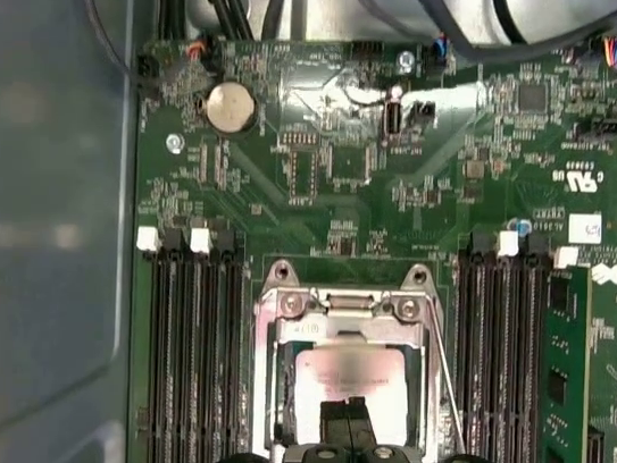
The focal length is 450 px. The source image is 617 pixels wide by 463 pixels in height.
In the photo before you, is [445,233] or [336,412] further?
[445,233]

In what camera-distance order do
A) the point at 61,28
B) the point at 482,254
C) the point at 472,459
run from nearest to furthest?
the point at 472,459 < the point at 61,28 < the point at 482,254

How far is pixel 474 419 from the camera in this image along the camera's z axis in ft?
0.579

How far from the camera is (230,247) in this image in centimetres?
17.0

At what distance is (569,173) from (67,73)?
0.617 feet

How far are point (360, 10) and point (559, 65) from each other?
87 millimetres

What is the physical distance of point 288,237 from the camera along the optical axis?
185mm

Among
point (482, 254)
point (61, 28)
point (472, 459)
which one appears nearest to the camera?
point (472, 459)

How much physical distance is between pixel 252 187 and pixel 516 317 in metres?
0.118

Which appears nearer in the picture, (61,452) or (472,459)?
(472,459)

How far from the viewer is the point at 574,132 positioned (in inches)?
7.07

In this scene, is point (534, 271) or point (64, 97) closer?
point (64, 97)

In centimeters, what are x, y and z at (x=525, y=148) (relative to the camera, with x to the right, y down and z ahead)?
(8.8, -3.4, 18.1)

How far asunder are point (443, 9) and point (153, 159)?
12.4 centimetres

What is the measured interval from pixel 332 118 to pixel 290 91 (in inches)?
0.82

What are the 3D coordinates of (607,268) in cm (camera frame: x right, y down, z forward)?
(12.1, 1.5, 17.7)

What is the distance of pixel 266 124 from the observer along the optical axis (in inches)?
7.37

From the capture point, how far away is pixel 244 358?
183 mm

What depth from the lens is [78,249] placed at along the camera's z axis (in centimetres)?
15.5

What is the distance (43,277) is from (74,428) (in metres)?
0.056

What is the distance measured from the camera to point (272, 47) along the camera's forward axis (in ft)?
0.617

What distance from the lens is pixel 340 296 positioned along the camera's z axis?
0.178 m

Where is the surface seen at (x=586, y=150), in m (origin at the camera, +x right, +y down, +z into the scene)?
(0.113, -0.033, 0.179)
